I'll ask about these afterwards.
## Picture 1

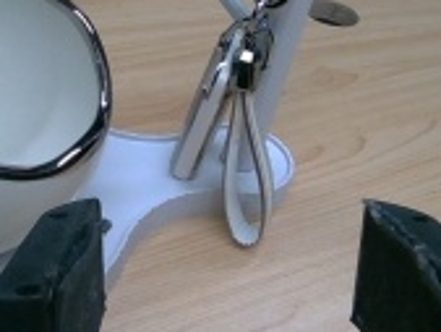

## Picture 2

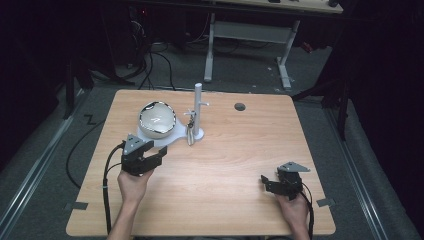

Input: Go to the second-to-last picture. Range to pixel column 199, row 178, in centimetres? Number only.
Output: 28.6
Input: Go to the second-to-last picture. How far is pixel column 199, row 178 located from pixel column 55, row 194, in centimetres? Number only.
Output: 10.3
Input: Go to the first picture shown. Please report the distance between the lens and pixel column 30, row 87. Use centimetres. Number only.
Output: 25.4
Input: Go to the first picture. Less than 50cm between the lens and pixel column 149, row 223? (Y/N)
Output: Y
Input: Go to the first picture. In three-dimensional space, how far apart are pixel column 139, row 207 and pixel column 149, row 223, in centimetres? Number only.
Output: 0.9
